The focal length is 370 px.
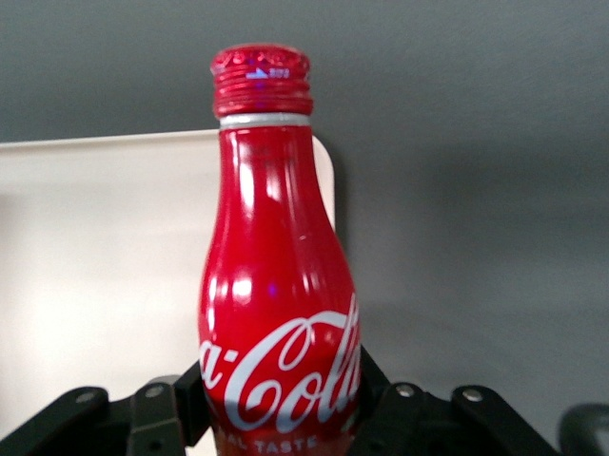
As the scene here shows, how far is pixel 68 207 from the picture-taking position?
0.28 m

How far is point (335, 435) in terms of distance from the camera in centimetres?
10.6

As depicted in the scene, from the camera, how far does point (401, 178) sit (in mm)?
241

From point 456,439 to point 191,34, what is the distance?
28.0 centimetres

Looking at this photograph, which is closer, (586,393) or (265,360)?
(265,360)

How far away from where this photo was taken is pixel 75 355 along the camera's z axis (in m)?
0.29

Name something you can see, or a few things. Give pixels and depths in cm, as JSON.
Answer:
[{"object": "glossy red coke bottle", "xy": [276, 286], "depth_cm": 9.5}]

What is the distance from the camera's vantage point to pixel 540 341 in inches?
9.21

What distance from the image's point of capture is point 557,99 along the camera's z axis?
222 mm

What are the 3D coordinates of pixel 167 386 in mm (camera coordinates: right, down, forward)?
(-41, 46, 105)

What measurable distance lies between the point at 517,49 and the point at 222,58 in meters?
0.21

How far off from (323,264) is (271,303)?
0.058 ft

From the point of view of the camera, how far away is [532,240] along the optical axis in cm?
23.0

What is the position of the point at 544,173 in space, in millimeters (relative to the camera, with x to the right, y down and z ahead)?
(147, -34, 226)

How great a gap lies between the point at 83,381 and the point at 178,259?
0.442 feet

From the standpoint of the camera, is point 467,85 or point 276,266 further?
point 467,85

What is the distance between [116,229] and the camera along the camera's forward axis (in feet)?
0.91

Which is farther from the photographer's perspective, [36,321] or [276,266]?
[36,321]
